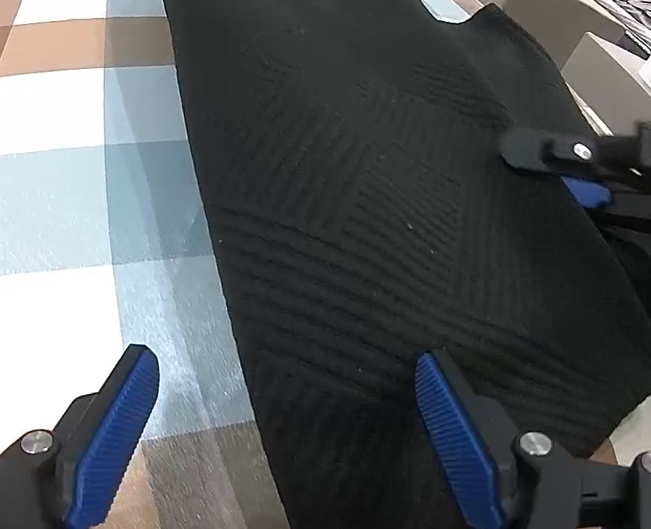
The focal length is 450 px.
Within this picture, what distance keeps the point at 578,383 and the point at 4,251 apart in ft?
0.78

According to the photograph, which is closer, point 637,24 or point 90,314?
point 90,314

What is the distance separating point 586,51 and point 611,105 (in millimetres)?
94

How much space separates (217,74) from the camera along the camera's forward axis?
180 millimetres

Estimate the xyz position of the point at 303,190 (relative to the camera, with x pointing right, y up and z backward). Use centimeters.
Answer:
(-0.8, 2.6, -15.6)

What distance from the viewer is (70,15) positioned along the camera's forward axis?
0.24 m

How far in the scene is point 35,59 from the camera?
0.21m

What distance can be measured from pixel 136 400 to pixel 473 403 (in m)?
0.08

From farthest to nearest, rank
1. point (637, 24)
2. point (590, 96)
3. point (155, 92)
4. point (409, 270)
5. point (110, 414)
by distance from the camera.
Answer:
1. point (637, 24)
2. point (590, 96)
3. point (155, 92)
4. point (409, 270)
5. point (110, 414)

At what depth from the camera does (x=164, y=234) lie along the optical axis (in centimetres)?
17.6

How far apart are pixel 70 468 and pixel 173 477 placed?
67 mm

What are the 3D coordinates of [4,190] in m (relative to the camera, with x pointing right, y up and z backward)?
(-0.140, 0.031, -0.158)

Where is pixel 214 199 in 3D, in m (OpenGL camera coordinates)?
(-0.040, 0.023, -0.155)

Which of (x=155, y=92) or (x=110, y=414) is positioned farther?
(x=155, y=92)

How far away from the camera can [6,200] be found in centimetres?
15.5

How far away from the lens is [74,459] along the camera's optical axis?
68mm

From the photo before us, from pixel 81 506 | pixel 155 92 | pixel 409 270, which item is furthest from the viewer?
pixel 155 92

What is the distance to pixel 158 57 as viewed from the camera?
243 millimetres

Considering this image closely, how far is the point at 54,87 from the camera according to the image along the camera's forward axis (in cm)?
20.1

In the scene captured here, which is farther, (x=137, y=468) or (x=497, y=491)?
(x=137, y=468)

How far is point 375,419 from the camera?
12.9 centimetres

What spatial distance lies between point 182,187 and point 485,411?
0.518ft

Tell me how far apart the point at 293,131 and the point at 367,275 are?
64 mm
